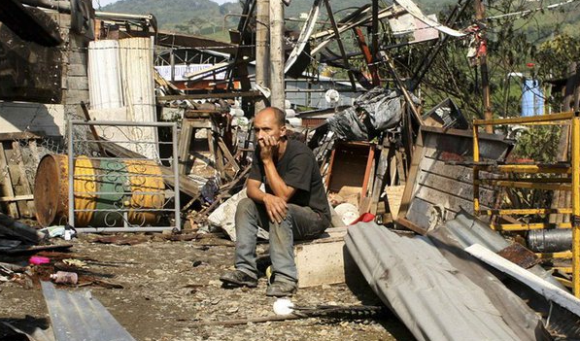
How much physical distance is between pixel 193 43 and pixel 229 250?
15.4 m

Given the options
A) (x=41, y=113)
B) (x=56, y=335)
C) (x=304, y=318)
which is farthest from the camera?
(x=41, y=113)

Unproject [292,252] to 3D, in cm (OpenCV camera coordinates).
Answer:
(3, 68, 671)

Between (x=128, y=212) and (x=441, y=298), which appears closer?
(x=441, y=298)

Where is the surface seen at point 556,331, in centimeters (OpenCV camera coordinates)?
(158, 96, 474)

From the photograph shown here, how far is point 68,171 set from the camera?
965cm

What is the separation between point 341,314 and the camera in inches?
231

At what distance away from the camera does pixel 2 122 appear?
450 inches

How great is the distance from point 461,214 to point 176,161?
14.4 ft

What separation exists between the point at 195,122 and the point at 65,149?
262 centimetres

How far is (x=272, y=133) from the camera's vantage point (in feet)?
22.5

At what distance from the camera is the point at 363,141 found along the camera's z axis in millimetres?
12266

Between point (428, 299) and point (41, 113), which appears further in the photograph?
point (41, 113)

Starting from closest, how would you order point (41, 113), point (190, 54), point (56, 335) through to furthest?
point (56, 335) → point (41, 113) → point (190, 54)

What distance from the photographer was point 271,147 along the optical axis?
6838mm

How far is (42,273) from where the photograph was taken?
6.80 meters

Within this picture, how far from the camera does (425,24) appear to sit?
12452 mm

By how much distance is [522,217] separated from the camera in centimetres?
964

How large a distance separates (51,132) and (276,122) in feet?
20.5

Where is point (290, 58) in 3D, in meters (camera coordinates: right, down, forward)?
(0.00, -1.74, 12.37)

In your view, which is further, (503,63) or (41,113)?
(503,63)

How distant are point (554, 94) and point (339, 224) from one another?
17.1 feet

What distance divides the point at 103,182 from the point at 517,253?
5711mm
